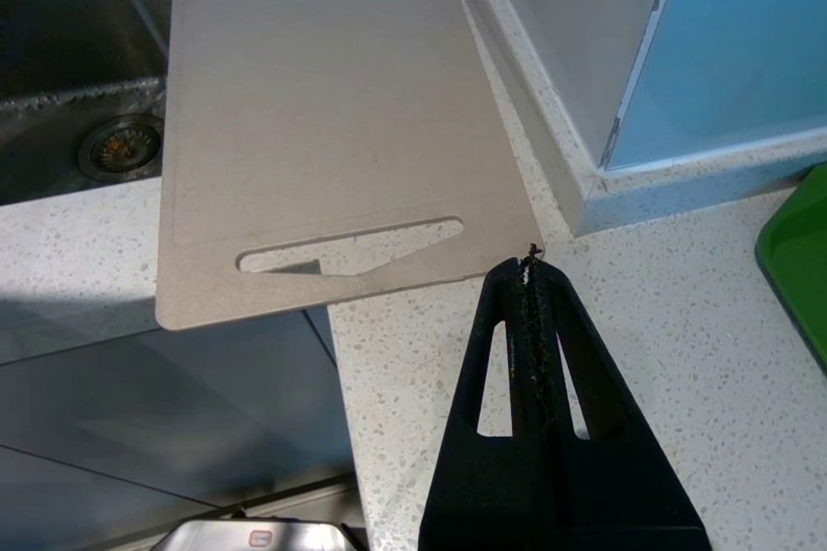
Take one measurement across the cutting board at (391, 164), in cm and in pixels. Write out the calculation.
Actual span ~ 25.7 cm
Opposite edges: (163, 164), (515, 164)
Span in the image = 515 - 163 = 352 px
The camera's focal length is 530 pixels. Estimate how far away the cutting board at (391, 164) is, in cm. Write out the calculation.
Depth = focal length * actual span / span in the image = 530 * 25.7 / 352 = 38.7 cm
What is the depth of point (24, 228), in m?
0.359
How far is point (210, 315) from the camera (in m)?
0.328
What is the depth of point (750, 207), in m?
0.380
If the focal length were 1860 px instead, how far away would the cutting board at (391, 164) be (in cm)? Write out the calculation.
Depth = focal length * actual span / span in the image = 1860 * 25.7 / 352 = 135.8 cm
